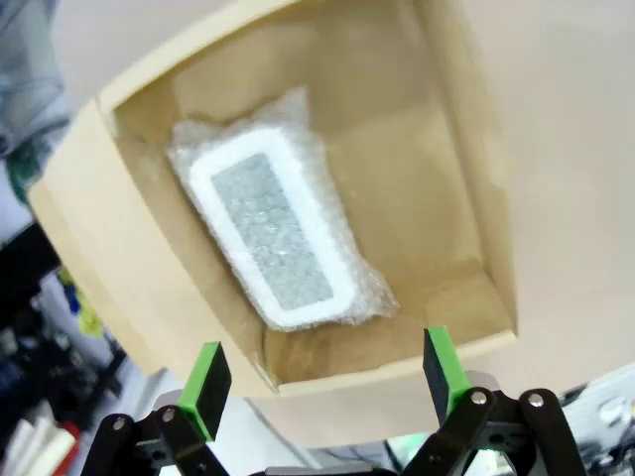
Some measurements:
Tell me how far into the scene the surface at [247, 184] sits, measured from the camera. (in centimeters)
Its depth is about 21cm.
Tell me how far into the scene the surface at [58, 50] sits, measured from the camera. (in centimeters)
Its depth is about 23cm.
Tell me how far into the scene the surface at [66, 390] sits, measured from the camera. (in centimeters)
Its depth is about 175cm.
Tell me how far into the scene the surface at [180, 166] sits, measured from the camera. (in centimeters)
Its depth is about 21cm.
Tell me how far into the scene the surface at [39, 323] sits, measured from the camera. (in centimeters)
Its depth is about 176cm.
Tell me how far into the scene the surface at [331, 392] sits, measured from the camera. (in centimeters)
Its depth is about 38cm.
